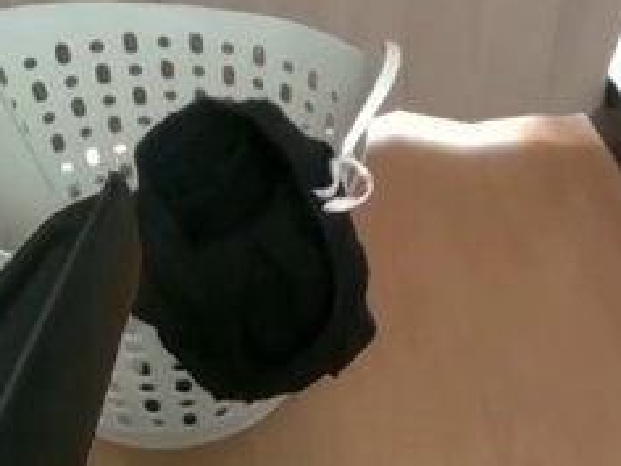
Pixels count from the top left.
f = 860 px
- Which is the more faraway one, pixel (324, 25) or pixel (238, 267)? Answer in a sentence.
- I'd go with pixel (324, 25).
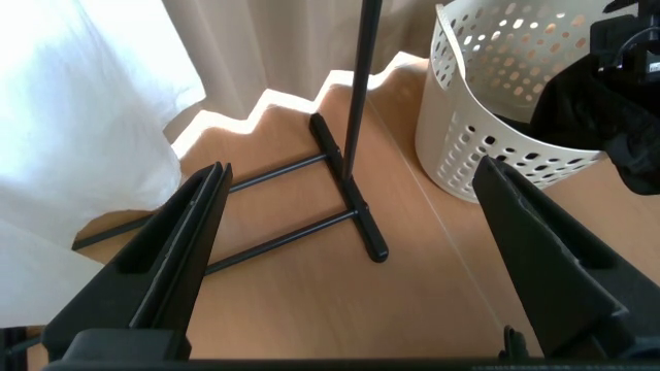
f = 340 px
- Which is the more faraway one, pixel (228, 330) or pixel (85, 137)? Answer in a sentence.
- I'd go with pixel (228, 330).
